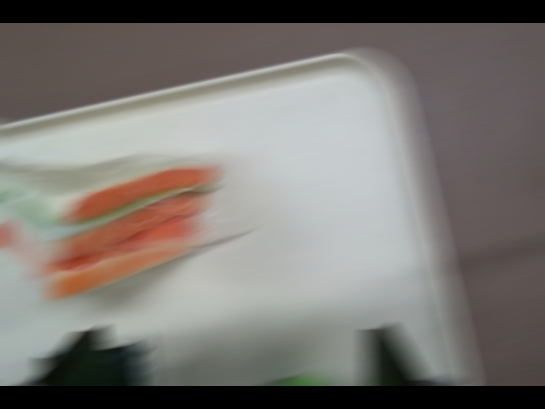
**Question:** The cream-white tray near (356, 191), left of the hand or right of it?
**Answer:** right

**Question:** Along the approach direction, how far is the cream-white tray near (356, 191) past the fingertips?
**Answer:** 12.2 centimetres

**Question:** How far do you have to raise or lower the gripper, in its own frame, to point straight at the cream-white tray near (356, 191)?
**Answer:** up 3.0 centimetres

